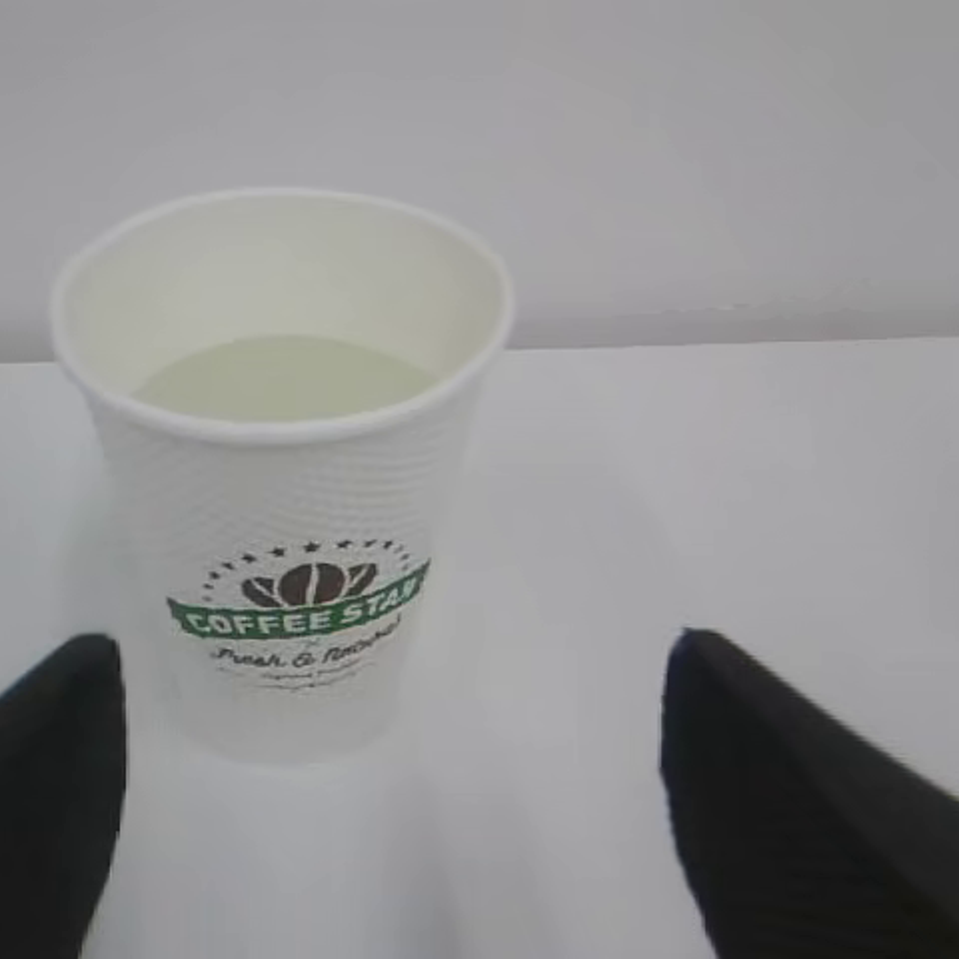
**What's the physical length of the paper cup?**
It measures roughly 114 mm.

